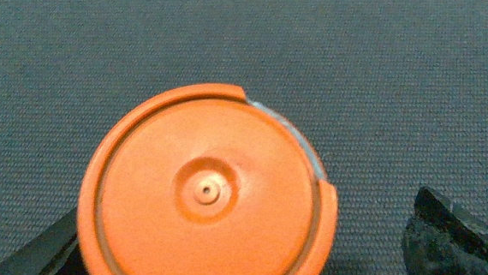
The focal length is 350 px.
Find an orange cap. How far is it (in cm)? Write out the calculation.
Pixel: (208, 200)
Endpoints: (80, 195), (336, 195)
Apparent size = 336 - 80 = 256 px
Actual size ≈ 5.0 cm
Distance from the camera = focal length · actual size / apparent size = 350 · 5.0 / 256 = 6.8 cm
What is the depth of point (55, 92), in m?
0.17
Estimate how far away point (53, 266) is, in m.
0.07
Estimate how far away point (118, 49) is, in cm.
18.5
